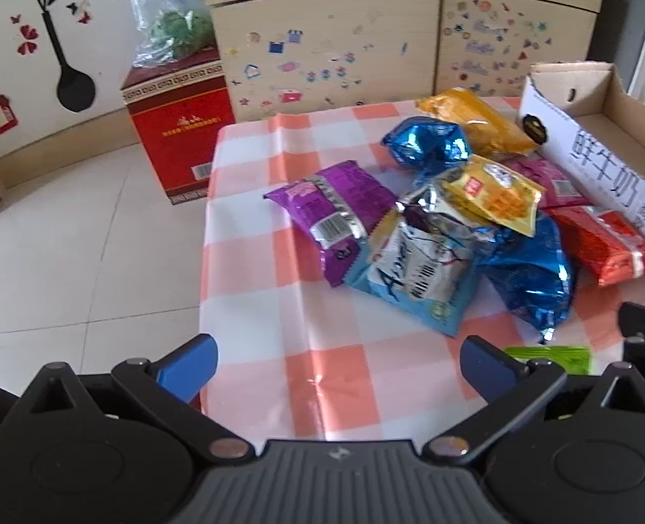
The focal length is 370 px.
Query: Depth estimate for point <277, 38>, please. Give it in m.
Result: 0.373
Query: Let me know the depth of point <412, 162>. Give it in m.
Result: 0.304
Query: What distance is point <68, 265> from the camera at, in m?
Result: 0.694
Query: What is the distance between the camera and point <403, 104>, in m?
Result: 0.443
